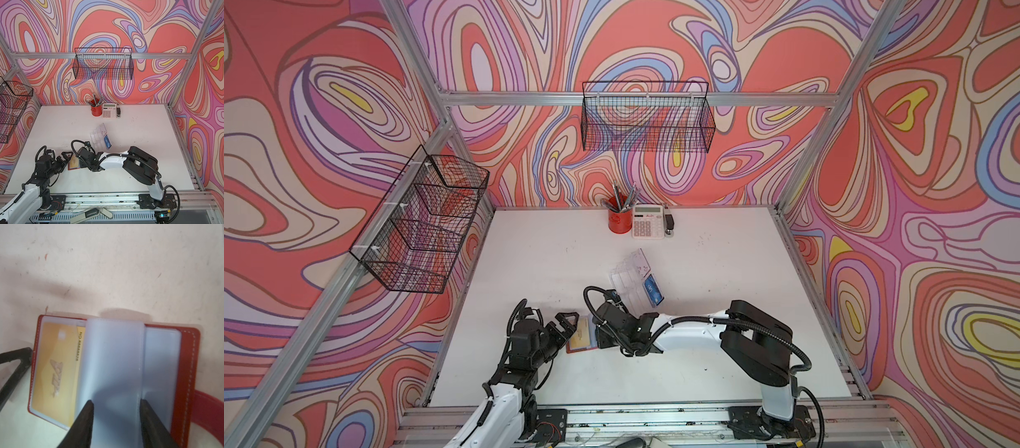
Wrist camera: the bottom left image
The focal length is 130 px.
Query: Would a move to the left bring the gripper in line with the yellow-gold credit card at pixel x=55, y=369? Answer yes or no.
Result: yes
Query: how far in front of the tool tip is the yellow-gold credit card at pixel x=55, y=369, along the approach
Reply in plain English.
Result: The approach depth from the fingertips to the yellow-gold credit card at pixel x=55, y=369 is about 3 cm.
